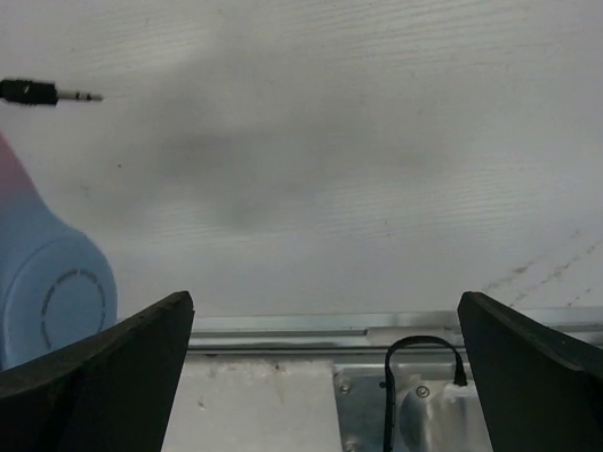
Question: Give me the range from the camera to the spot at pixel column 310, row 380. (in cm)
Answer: 36.8cm

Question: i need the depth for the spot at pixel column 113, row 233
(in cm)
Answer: 37.8cm

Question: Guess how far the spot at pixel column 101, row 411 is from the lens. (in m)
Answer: 0.092m

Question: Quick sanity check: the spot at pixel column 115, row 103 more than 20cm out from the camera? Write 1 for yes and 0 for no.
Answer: 1

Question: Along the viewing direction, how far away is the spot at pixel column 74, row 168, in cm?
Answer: 36.9cm

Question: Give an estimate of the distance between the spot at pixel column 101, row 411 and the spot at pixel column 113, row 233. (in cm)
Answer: 31.0cm

